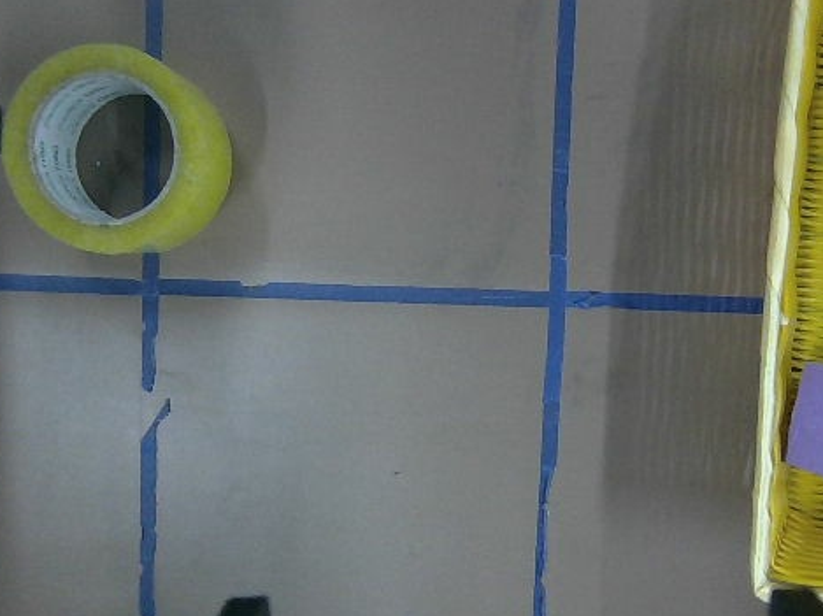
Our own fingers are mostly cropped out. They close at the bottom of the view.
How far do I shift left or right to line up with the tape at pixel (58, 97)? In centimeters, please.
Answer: 22.9 cm left.
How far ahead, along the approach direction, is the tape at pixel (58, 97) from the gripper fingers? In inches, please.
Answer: Around 11.6 in.
